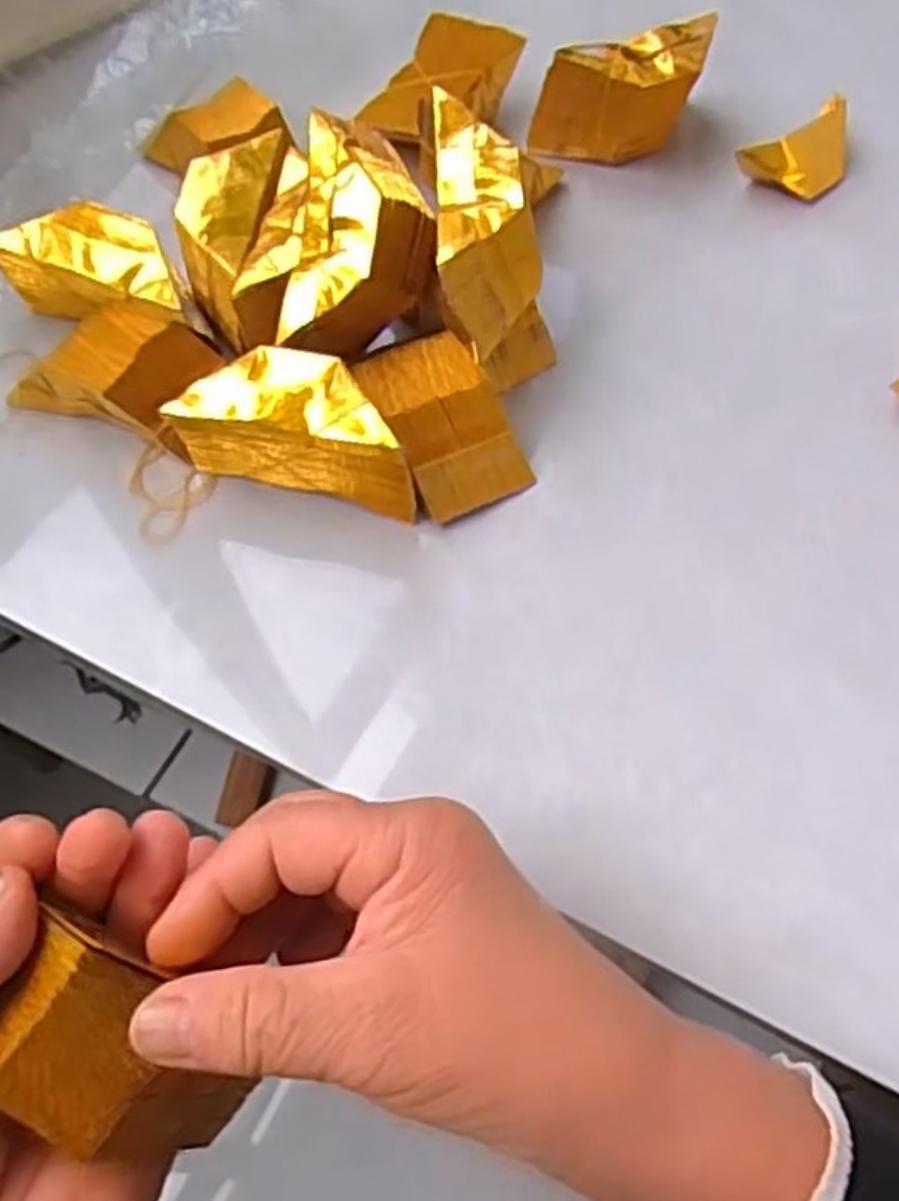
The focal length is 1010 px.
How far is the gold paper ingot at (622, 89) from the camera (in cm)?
47.1
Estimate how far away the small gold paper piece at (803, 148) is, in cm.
47.1
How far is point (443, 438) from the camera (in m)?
0.370
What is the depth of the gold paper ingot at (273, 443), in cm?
37.7
